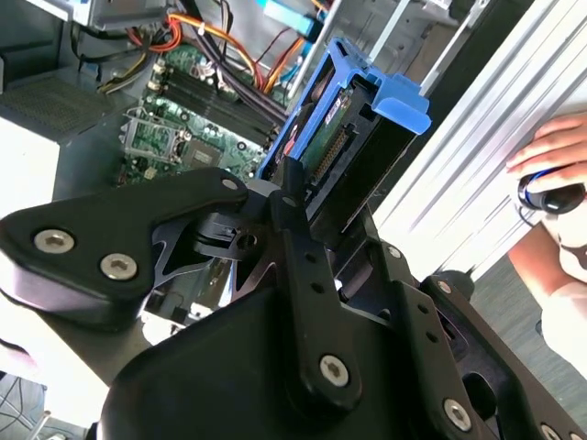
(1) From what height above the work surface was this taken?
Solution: 42.7 cm
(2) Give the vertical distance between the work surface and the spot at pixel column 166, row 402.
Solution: 39.7 cm
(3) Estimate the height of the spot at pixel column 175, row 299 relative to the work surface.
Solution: 13.3 cm
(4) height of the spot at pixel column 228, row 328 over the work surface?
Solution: 37.9 cm
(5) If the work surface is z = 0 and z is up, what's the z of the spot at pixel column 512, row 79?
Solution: 0.0 cm
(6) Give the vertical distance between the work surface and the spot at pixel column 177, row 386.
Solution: 39.4 cm
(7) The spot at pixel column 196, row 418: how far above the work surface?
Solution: 39.8 cm
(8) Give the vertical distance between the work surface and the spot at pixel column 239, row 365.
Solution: 38.6 cm
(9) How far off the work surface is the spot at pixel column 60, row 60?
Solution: 0.0 cm
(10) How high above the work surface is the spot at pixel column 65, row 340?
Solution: 38.7 cm
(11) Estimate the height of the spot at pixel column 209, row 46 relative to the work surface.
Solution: 7.7 cm
